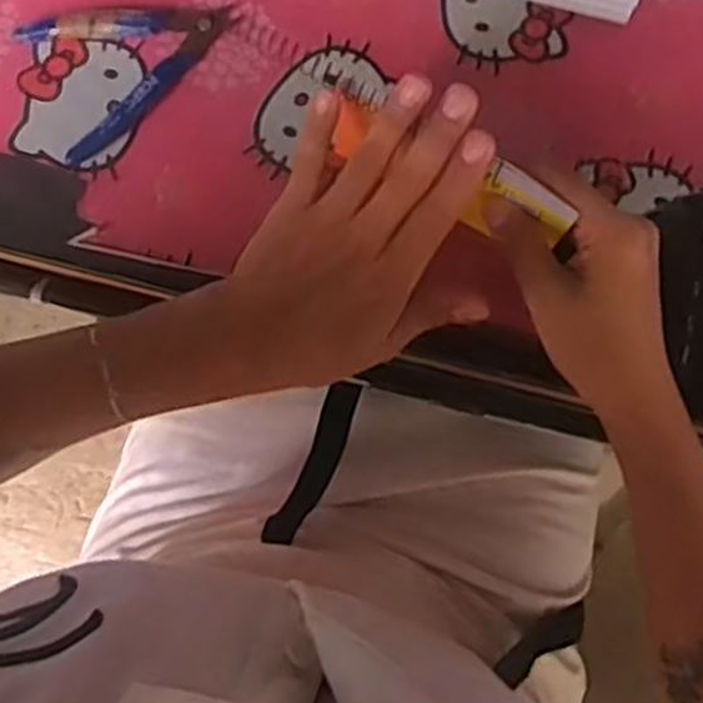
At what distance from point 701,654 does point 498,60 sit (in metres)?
0.325

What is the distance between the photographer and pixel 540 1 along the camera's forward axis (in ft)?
1.572

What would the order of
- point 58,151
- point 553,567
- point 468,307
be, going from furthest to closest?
point 553,567
point 58,151
point 468,307

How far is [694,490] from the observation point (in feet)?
1.379

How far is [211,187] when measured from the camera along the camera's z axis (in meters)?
0.500

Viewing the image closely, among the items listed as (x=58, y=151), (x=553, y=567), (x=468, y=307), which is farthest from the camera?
(x=553, y=567)

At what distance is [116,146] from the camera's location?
50.3 cm

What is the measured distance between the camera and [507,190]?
43.2 cm

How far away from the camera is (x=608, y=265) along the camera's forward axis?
407 mm

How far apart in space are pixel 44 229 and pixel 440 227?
22.7cm

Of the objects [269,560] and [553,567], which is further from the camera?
[553,567]

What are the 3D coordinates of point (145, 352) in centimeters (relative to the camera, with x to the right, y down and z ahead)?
(-9.8, 0.0, 43.4)

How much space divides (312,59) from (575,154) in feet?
0.522

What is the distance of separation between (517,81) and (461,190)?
13.1 centimetres

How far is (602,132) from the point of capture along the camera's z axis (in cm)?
49.5

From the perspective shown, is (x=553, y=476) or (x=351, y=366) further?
(x=553, y=476)

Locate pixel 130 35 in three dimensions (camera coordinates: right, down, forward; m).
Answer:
(-0.128, -0.183, 0.507)

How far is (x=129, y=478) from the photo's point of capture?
658mm

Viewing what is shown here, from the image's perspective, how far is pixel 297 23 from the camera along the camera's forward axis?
507 millimetres

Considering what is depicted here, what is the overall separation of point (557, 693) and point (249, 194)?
39.6cm

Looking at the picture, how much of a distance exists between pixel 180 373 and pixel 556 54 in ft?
0.914

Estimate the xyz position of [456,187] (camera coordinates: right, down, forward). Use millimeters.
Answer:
(48, -76, 407)

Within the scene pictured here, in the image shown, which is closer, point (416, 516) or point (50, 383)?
point (50, 383)
